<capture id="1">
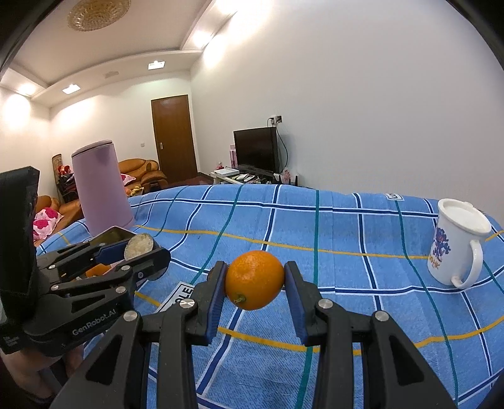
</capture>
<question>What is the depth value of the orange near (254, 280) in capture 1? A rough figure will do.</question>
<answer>The depth is 0.10 m.</answer>
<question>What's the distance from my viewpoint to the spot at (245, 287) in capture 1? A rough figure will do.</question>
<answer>Close to 0.10 m.</answer>
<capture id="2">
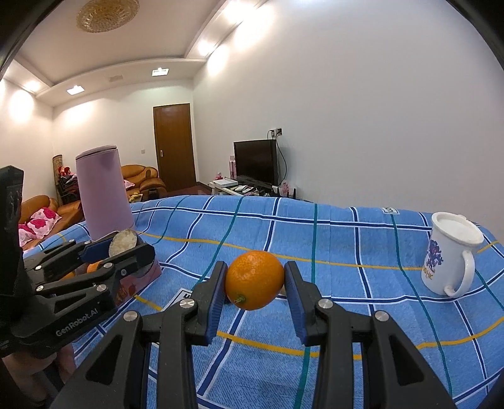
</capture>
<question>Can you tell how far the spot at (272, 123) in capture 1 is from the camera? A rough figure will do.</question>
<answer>About 1.74 m.</answer>
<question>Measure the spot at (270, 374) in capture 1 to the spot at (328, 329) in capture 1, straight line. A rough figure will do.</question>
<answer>Close to 0.11 m.</answer>
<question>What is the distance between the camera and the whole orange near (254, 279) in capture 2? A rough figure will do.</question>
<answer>The whole orange near (254, 279) in capture 2 sits about 0.10 m away.</answer>
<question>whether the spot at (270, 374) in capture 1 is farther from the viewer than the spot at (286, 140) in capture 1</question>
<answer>nope</answer>
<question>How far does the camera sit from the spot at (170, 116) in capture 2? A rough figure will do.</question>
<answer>Depth: 3.67 m.</answer>
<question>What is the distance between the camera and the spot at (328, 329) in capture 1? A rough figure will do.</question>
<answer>Around 0.06 m.</answer>
